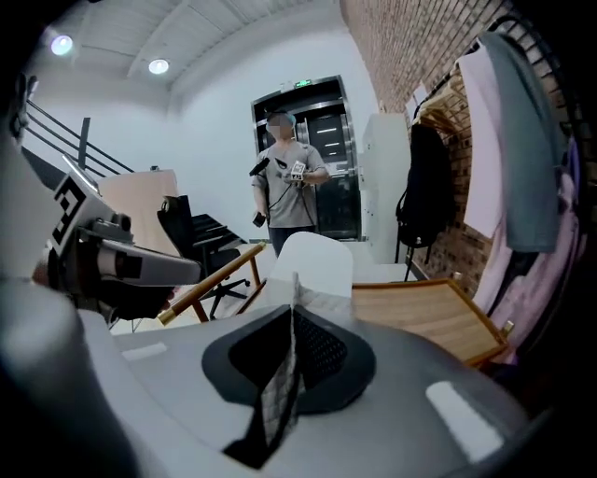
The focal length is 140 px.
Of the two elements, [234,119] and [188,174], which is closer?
[234,119]

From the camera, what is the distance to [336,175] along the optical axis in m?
2.532

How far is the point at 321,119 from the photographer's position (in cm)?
227.6

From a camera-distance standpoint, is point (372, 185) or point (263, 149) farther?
point (263, 149)

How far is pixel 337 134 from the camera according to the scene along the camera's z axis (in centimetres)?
229.2

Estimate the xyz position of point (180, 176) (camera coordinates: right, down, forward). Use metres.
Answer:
(-3.401, -1.765, 3.286)

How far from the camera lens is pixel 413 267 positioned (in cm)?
133.5

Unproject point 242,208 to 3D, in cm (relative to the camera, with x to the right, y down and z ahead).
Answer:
(-123.5, -65.6, 313.1)

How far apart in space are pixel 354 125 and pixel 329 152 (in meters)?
0.678

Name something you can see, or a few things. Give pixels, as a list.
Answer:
- shelf [421,314]

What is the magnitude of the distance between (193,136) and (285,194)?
13.065 ft

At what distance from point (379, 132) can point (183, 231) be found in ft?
7.516

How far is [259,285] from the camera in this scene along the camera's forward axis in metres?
0.464

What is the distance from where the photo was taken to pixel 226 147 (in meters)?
2.747

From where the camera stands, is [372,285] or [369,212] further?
[369,212]

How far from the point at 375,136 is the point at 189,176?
14.211 ft

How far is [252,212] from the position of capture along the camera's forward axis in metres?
3.106

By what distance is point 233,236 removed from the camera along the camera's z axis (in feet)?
11.042
